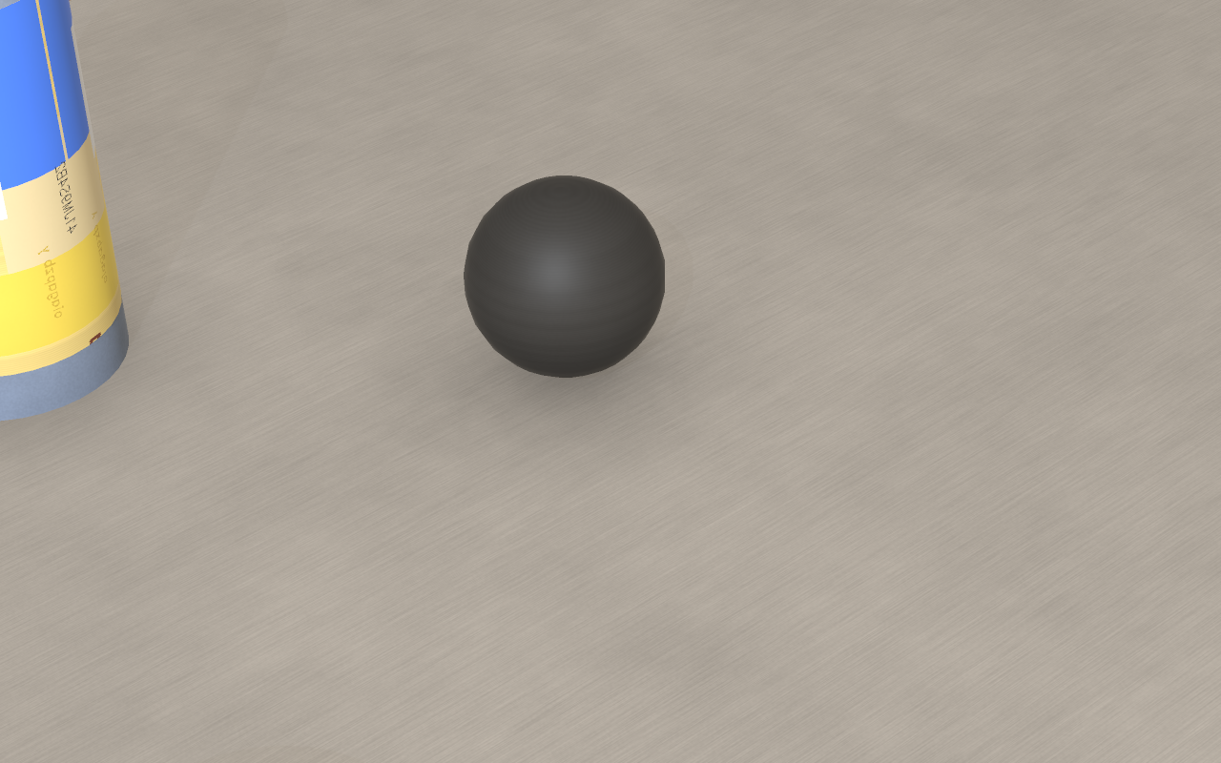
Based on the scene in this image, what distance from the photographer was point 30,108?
63.2 centimetres

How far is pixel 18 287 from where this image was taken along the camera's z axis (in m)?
0.66

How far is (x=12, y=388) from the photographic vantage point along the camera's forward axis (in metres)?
0.67

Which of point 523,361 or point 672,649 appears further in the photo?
point 523,361

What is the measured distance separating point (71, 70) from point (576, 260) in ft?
0.48

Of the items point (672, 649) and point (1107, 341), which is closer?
point (672, 649)

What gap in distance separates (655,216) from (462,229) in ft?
0.20

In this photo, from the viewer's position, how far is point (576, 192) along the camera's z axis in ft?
2.16

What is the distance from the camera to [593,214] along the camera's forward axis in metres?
0.65

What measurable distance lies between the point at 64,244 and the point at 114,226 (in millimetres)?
104

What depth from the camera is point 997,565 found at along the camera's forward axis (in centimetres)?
61.1

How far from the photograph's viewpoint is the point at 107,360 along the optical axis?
2.260 ft

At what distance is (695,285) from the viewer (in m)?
0.72

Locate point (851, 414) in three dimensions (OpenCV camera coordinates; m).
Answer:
(0.067, 0.009, 0.666)

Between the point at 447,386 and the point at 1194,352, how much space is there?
0.699 feet

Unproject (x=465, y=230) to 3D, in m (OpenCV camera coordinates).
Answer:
(-0.045, -0.047, 0.752)

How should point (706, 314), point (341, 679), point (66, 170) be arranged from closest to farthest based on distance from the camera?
1. point (341, 679)
2. point (66, 170)
3. point (706, 314)

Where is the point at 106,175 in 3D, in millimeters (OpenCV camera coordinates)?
(-165, -67, 787)

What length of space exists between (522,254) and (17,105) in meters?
0.14

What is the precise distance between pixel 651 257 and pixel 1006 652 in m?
0.15

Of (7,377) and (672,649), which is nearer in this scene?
(672,649)

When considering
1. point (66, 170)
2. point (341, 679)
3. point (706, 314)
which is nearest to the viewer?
point (341, 679)

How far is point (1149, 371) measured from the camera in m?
0.68
